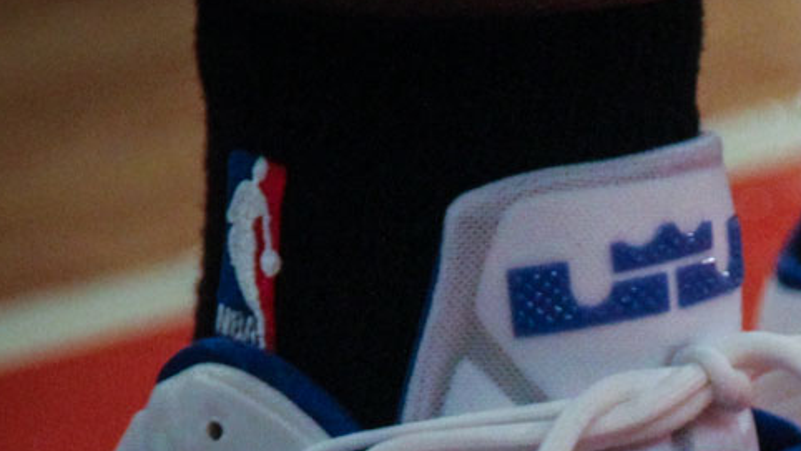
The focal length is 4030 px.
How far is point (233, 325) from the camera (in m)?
0.807
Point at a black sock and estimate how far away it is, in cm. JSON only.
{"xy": [401, 150], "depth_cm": 77.6}
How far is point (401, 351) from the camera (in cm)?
78.7
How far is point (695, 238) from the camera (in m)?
0.792
